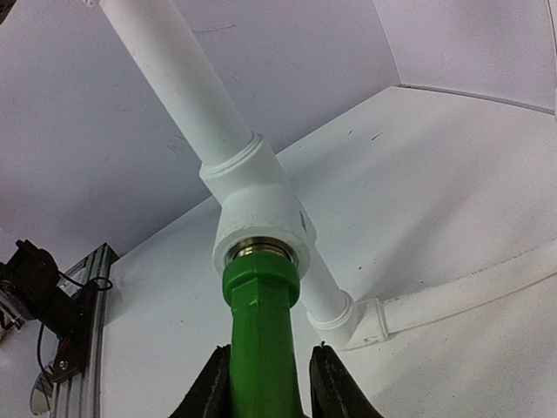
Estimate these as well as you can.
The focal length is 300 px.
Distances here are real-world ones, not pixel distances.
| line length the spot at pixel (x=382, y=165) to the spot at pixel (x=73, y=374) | 50.7 cm |
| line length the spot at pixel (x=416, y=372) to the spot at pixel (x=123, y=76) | 56.3 cm |
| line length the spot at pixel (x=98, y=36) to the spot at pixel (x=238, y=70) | 26.4 cm |
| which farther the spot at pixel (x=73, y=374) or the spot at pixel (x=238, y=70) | The spot at pixel (x=238, y=70) |
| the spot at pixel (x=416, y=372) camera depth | 17.3 cm |
